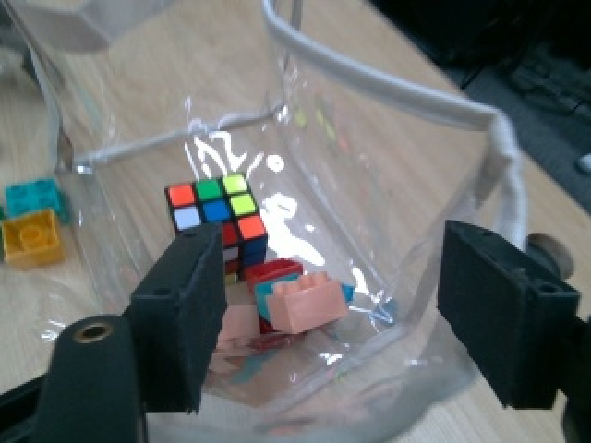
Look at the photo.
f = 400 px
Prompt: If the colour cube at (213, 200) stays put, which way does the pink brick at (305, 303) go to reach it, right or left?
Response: left

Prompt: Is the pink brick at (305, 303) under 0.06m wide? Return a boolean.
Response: true

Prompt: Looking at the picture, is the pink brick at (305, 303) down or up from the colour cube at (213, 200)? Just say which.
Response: down

